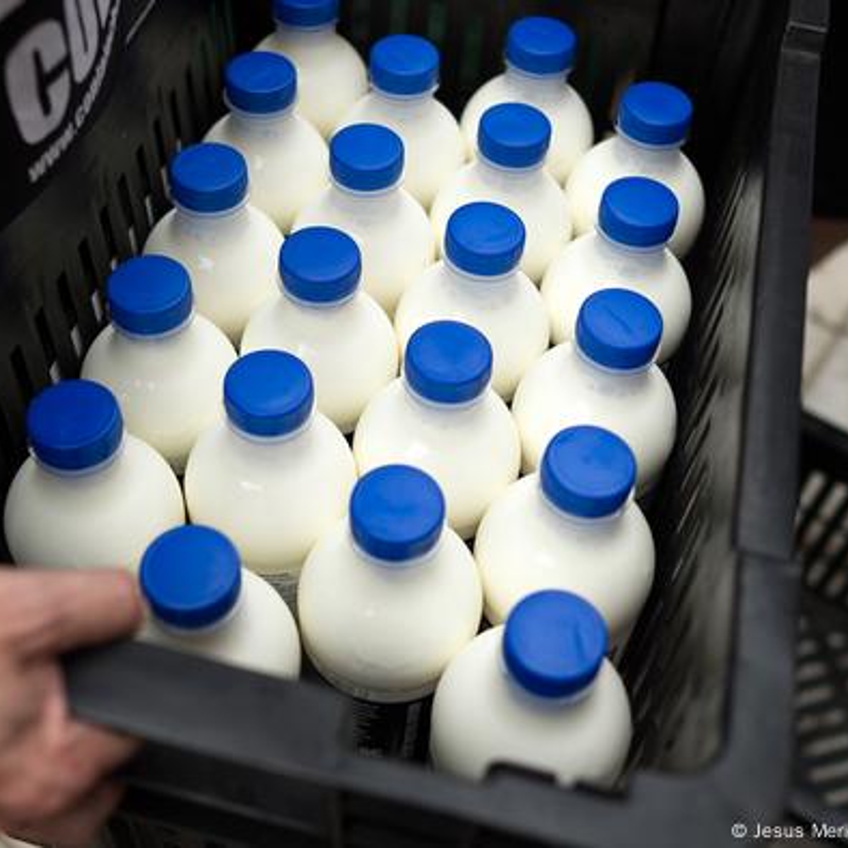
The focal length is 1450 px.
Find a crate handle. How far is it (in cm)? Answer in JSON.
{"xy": [209, 709], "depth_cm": 51.9}
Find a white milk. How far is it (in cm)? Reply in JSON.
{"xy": [388, 605], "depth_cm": 63.1}
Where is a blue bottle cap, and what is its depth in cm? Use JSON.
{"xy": [554, 644], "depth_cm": 59.0}
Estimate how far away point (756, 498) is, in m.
0.57
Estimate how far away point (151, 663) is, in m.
0.53
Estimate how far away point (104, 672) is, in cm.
52.6
